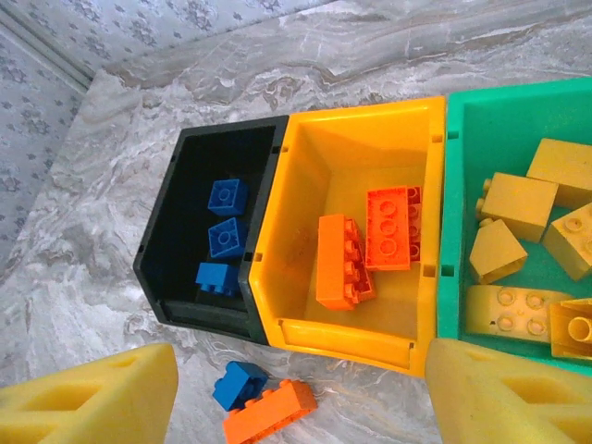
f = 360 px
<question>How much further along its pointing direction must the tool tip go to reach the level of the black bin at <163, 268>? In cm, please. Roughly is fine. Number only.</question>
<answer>21</answer>
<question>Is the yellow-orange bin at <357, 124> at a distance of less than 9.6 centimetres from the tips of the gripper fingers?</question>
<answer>No.</answer>
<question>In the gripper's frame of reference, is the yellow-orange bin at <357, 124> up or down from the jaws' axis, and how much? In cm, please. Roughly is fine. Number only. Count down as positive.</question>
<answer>-2</answer>
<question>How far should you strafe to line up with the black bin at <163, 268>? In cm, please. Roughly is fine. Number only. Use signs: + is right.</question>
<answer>-12</answer>
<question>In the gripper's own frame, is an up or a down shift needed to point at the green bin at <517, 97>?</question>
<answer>up</answer>
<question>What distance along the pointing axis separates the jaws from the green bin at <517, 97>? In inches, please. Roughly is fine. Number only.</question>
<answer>6</answer>
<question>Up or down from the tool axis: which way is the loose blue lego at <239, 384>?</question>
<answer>down</answer>
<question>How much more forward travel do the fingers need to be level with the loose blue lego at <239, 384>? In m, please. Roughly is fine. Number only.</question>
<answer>0.13</answer>
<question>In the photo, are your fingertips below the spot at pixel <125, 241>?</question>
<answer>Yes.</answer>
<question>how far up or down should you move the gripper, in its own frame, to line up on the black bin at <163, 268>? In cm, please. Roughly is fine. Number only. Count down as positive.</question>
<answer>10</answer>
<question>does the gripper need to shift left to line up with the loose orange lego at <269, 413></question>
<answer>Yes.</answer>
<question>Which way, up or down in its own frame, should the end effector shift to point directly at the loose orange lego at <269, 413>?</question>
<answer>down</answer>
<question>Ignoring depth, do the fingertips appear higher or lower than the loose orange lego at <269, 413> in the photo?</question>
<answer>Higher.</answer>
